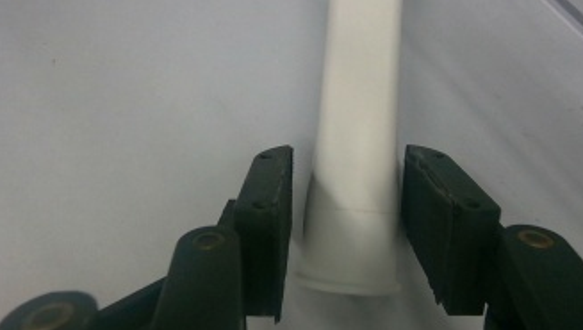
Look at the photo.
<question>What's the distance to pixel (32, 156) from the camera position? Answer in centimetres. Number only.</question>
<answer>12.8</answer>
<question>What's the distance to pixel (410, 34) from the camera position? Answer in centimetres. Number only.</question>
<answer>11.4</answer>
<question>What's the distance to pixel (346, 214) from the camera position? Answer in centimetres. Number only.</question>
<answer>8.3</answer>
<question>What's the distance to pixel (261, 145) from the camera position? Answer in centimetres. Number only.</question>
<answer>11.7</answer>
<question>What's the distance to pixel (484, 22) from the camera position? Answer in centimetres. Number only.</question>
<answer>11.1</answer>
